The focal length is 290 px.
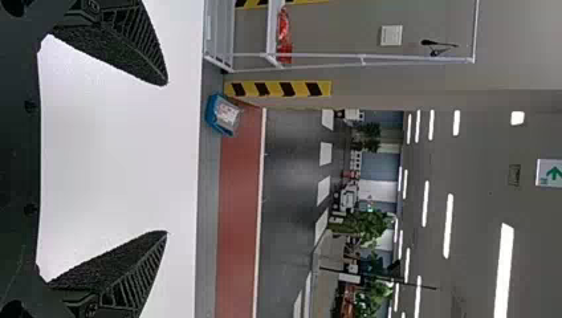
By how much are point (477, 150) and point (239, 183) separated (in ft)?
13.02

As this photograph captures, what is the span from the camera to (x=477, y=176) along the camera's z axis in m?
4.43

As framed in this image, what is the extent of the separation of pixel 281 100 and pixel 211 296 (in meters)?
1.69

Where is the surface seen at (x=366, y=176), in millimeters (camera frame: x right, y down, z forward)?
(3851, 862, 12955)

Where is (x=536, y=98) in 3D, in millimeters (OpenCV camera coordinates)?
(1583, -367, 1764)

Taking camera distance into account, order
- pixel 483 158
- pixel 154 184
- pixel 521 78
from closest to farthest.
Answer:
pixel 154 184
pixel 521 78
pixel 483 158

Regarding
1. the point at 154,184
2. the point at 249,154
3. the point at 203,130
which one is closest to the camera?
the point at 154,184

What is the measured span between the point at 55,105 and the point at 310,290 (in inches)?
272.35

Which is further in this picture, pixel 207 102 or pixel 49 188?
pixel 207 102

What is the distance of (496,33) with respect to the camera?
63.83 inches

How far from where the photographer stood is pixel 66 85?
0.888 feet

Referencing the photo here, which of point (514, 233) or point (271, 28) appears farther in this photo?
point (514, 233)

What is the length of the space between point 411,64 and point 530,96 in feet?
2.47

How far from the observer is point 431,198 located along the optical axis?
290.63 inches

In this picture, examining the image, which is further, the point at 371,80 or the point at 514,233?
the point at 514,233

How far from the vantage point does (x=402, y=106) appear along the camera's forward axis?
7.721ft

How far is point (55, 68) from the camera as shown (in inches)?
10.22

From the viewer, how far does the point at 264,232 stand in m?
3.43

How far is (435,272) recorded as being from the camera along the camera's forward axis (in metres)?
6.42

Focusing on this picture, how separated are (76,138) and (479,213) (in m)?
5.18

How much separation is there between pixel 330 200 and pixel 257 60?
728.8cm

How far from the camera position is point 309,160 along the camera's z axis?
557.1cm

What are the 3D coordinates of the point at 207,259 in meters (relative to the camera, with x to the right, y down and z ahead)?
(-0.576, 0.792, 2.238)
